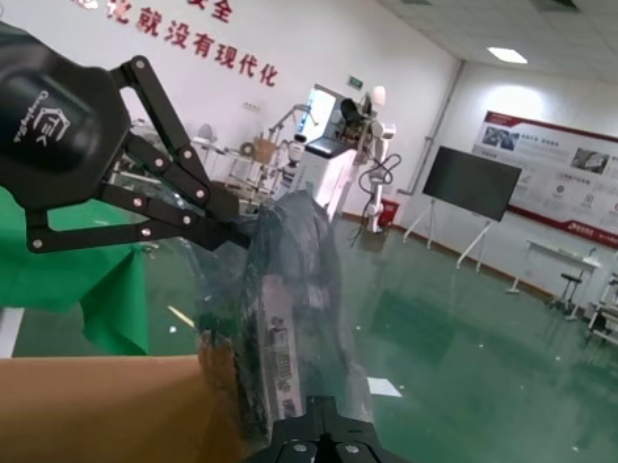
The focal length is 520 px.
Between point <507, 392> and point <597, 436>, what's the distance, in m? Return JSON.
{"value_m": 0.58}
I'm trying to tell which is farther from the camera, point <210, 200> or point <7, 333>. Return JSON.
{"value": "point <7, 333>"}
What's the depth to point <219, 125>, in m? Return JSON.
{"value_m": 6.40}
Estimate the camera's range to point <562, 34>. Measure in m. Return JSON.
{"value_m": 6.26}
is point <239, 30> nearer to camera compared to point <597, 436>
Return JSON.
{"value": false}
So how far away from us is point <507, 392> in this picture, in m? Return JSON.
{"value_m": 3.54}
